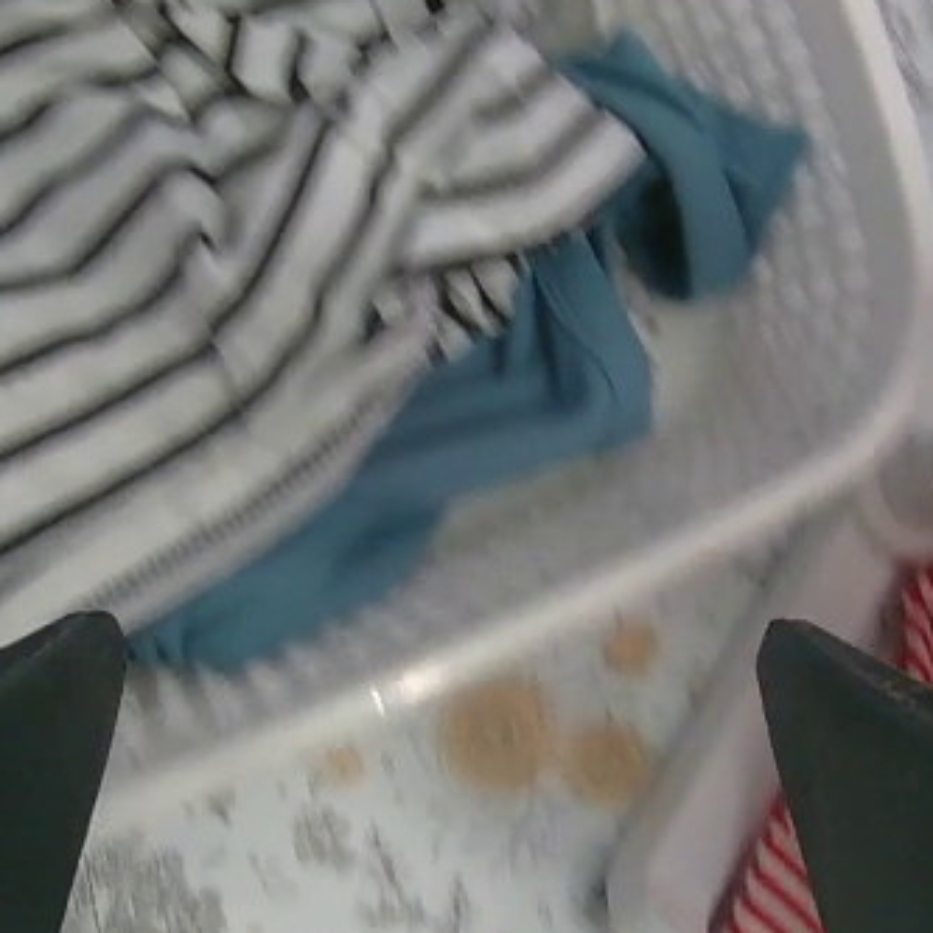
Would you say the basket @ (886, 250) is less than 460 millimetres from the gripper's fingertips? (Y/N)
Y.
